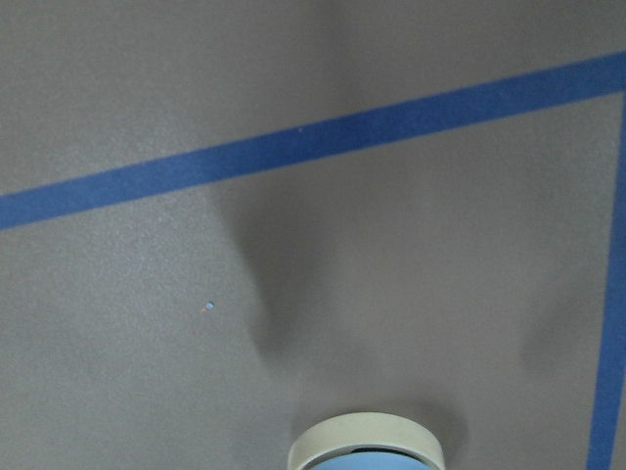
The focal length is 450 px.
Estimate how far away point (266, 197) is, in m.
0.138
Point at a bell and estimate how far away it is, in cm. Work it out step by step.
Location: (368, 443)
Edge pixels: (295, 441), (437, 441)
Apparent size = 437 - 295 = 142 px
Actual size ≈ 5.9 cm
Depth = focal length × actual size / apparent size = 450 × 5.9 / 142 = 18.7 cm
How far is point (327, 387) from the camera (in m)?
0.179
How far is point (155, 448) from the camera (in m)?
0.197
